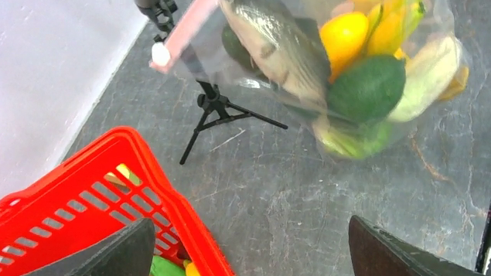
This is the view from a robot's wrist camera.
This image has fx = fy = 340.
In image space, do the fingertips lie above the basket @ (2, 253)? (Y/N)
Y.
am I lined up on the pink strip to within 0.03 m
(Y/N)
N
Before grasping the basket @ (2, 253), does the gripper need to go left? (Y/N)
Y
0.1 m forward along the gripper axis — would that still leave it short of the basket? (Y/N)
N
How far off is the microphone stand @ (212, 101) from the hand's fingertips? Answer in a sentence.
From the end effector fingertips to the microphone stand it is 0.393 m.
